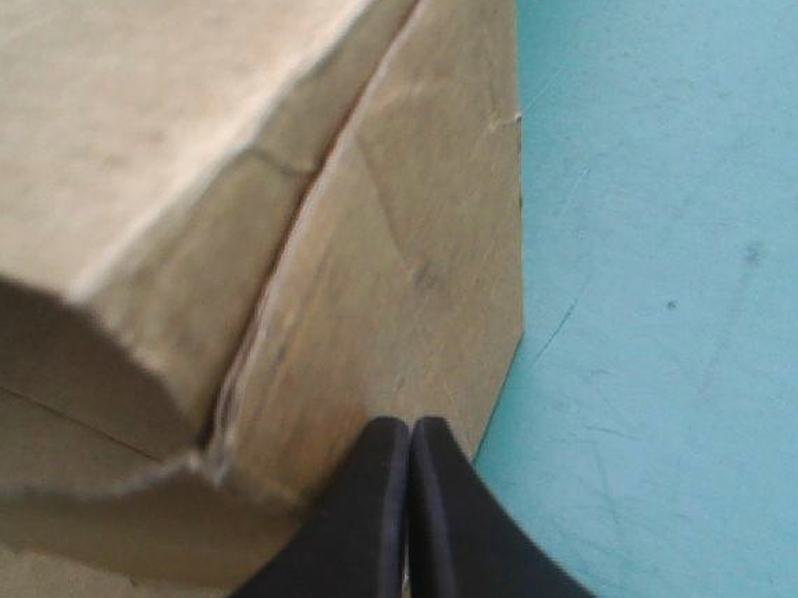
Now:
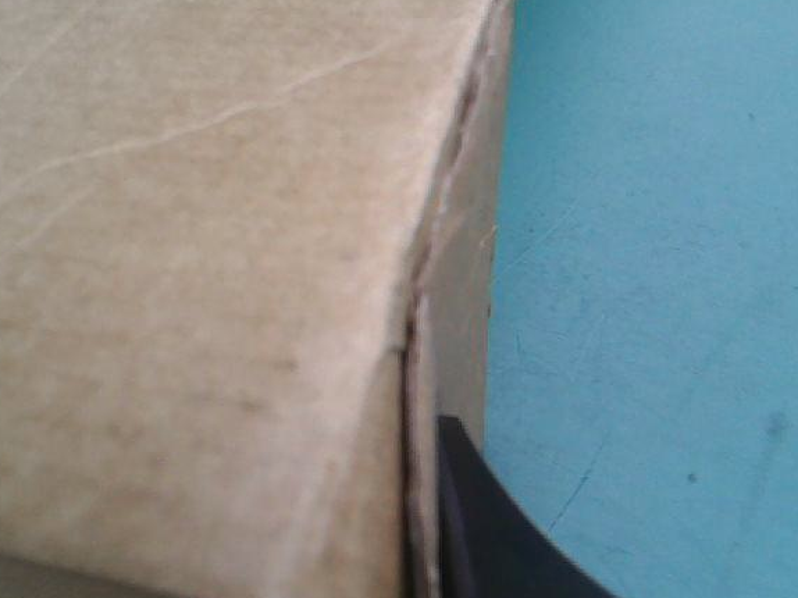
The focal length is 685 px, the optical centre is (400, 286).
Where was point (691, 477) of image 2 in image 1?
[670, 305]
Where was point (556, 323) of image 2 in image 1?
[541, 181]
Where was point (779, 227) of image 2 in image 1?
[756, 76]
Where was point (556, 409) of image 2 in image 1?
[542, 256]
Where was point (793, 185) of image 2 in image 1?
[769, 37]
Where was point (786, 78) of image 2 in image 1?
out of view
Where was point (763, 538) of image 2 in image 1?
[741, 353]
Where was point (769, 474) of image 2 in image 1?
[746, 297]
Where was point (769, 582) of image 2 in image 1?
[746, 389]
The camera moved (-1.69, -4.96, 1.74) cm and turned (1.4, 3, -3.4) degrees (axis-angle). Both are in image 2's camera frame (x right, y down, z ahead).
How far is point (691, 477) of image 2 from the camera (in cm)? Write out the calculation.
In image 1: (670, 305)
Lens distortion: small
Without the rotation = (670, 305) rotated by (-1.4, -3, 3.4) degrees = (628, 336)
Shift in y = 336 - 477 = -141 px
Pixels from centre = 336 - 286 = 50 px
Depth = (focal length * move down - pixels from centre * move ahead) / shift = (685 * (-4.96) - 50 * 1.74) / (-141) = (-3397.6 - 87) / (-141) = -3484.6 / (-141) = 24.7 cm
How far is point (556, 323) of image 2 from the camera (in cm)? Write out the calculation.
In image 1: (541, 181)
Lens distortion: small
Without the rotation = (541, 181) rotated by (-1.4, -3, 3.4) degrees = (509, 206)
Shift in y = 206 - 323 = -117 px
Pixels from centre = 206 - 286 = -80 px
Depth = (focal length * move down - pixels from centre * move ahead) / shift = (685 * (-4.96) - (-80) * 1.74) / (-117) = (-3397.6 - (-139.2)) / (-117) = -3258.4 / (-117) = 27.8 cm
